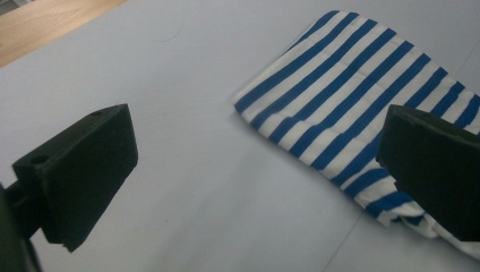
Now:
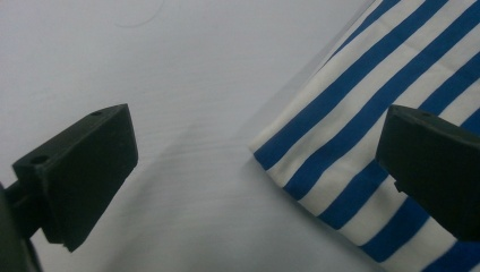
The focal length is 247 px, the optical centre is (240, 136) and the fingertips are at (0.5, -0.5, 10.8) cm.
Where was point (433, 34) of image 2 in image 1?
[353, 56]
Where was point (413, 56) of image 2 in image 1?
[344, 68]
